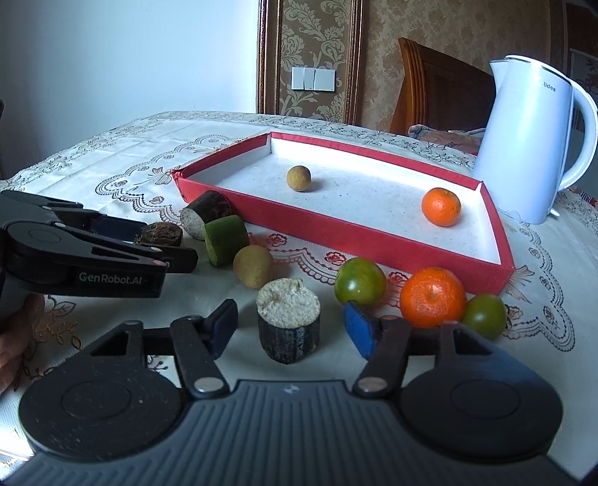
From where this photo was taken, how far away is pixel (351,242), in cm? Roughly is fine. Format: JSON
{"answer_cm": 21}
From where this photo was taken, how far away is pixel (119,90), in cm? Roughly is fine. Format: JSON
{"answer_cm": 85}
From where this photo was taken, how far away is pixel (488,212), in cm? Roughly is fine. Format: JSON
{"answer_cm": 25}
